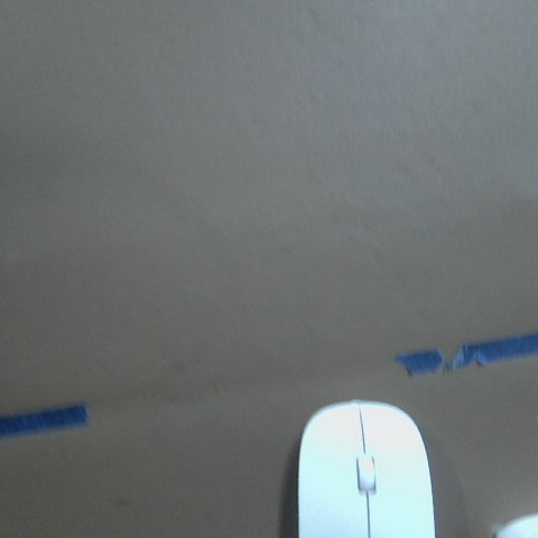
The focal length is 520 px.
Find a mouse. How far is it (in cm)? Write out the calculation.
Pixel: (363, 470)
Edges: (298, 469), (428, 469)
Size in the image = 428 - 298 = 130 px
True size: about 5.6 cm
Depth = focal length * true size / size in the image = 520 * 5.6 / 130 = 22.4 cm
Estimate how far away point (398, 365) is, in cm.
24.2
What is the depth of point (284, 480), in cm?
24.0
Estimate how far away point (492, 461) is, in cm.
24.2
